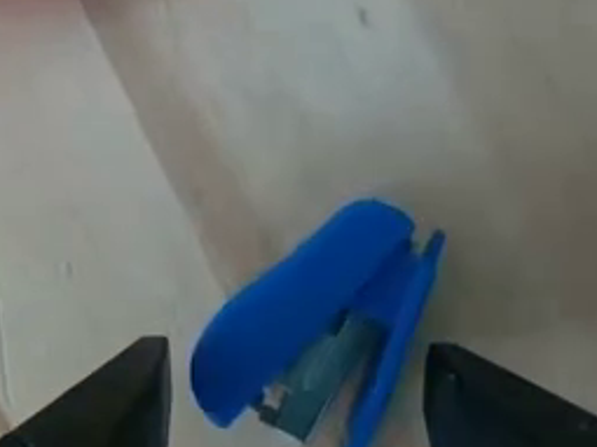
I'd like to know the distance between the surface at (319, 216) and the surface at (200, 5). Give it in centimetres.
About 3.9 cm apart.
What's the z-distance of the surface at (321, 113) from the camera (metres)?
0.120 m or so.
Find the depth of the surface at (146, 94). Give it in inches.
Looks like 4.8 in.
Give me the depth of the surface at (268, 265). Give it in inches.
The surface at (268, 265) sits about 4.8 in away.
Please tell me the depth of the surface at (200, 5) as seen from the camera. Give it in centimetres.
I'd say 12.1 cm.
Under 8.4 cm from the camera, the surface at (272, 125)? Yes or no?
no
